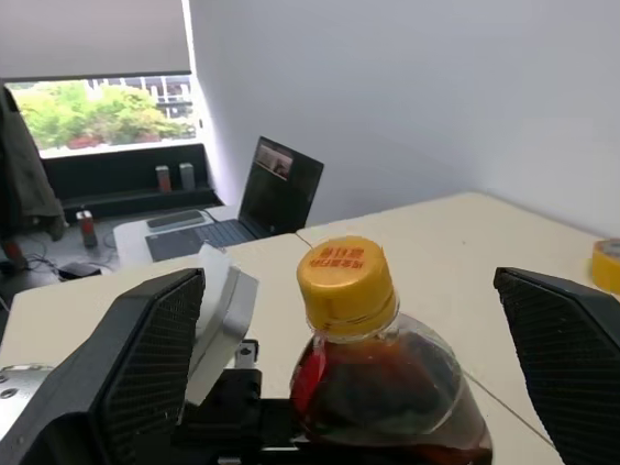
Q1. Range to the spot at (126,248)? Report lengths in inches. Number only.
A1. 35.5

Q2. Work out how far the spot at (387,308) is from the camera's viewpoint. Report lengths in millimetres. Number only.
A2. 101

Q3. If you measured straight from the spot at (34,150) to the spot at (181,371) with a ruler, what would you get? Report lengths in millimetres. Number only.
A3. 1382

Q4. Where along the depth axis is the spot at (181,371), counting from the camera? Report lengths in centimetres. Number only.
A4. 8.6

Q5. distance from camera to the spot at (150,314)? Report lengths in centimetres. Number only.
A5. 7.2

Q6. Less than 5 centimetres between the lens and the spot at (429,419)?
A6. no

